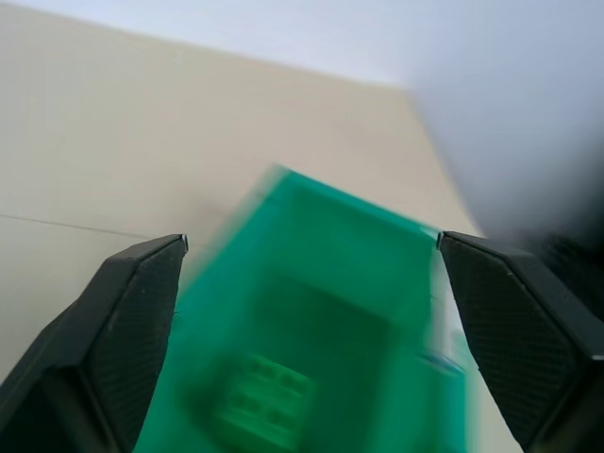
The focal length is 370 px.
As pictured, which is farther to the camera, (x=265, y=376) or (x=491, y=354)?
(x=265, y=376)

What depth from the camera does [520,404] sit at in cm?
6.9

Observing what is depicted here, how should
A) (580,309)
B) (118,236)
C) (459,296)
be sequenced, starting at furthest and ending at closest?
1. (118,236)
2. (459,296)
3. (580,309)

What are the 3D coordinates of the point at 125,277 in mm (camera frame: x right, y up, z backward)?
(-32, -10, -68)

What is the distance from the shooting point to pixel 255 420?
176 millimetres

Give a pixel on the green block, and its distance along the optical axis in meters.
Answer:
[262, 412], 0.179 meters

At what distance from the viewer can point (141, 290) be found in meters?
0.071

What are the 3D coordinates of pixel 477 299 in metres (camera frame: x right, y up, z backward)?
(0.040, -0.016, -0.082)

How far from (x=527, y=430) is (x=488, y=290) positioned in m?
0.026

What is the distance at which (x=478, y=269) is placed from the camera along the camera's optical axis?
0.080 m

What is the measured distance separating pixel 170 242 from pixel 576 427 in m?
0.088

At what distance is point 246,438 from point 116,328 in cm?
13.9

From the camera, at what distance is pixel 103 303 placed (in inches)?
2.47

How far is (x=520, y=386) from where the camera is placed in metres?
0.069

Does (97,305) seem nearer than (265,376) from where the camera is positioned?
Yes

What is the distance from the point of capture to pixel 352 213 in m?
0.241

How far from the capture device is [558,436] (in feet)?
0.204

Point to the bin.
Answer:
[331,245]

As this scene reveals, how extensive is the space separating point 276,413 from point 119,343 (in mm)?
137
